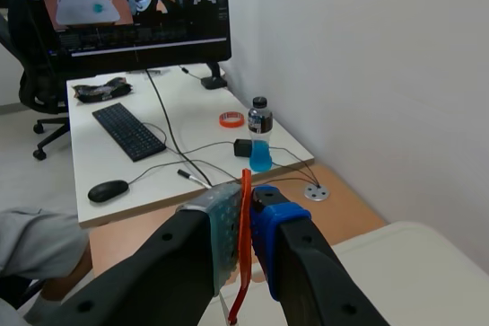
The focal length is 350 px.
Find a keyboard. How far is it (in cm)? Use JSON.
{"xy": [135, 139], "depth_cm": 117.0}
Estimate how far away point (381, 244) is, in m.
0.57
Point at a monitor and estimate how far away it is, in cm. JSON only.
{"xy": [100, 24], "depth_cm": 111.3}
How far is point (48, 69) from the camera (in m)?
2.11
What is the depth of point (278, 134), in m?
1.24
